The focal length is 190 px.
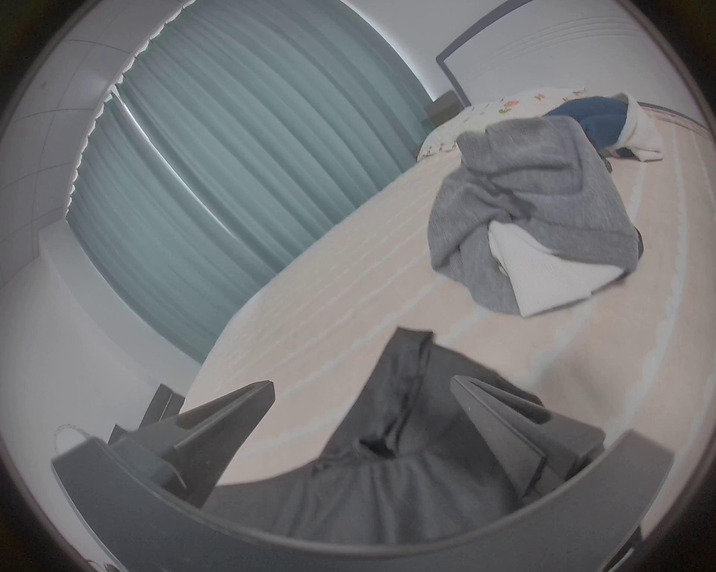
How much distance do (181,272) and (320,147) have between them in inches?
58.95

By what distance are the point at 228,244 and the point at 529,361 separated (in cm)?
162.8

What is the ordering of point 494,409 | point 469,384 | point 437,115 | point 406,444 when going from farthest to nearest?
point 437,115, point 406,444, point 469,384, point 494,409

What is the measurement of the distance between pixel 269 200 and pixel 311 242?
1.345 ft

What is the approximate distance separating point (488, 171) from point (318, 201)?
4.014ft

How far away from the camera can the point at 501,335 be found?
0.14m

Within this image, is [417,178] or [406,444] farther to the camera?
[417,178]

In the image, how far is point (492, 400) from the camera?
2.43 inches

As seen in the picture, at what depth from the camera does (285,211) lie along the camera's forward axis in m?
1.22

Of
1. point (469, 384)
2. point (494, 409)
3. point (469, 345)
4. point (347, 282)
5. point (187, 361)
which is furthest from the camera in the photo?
point (187, 361)

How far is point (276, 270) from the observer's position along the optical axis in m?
1.42

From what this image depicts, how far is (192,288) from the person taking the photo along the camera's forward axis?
4.513 ft

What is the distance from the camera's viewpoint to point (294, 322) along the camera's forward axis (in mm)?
434

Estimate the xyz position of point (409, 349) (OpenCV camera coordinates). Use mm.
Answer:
(50, 61, 177)

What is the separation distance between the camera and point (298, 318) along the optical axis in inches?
17.28

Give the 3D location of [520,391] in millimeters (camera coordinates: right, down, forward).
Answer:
(105, 67, 91)

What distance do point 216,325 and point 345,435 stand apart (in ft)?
6.53

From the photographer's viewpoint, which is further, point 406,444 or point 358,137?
point 358,137

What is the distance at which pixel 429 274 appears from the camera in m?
0.26

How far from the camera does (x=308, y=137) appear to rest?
1.01m

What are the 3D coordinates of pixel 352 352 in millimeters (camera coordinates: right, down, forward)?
(-6, 87, 246)

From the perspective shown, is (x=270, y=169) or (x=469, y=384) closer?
(x=469, y=384)

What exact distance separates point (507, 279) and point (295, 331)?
38.1 centimetres
